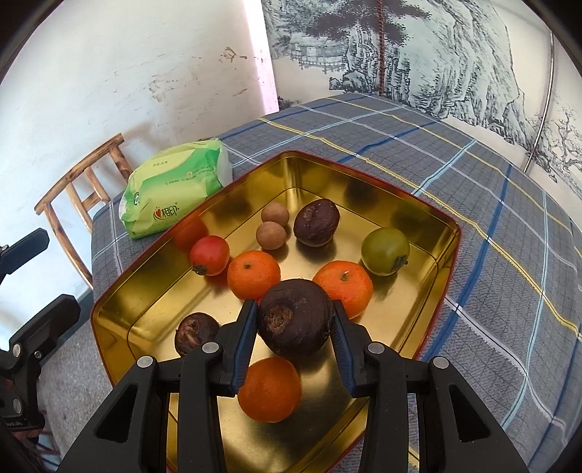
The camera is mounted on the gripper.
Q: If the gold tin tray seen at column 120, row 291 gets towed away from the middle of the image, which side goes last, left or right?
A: right
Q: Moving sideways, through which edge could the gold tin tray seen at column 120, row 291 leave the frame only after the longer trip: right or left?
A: right
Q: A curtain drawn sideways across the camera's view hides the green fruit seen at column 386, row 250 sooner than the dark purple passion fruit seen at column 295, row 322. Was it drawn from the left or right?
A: right
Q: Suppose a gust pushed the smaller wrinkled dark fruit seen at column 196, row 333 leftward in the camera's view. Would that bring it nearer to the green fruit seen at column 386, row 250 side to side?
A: no
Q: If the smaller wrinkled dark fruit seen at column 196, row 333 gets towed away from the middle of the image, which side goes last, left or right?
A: right
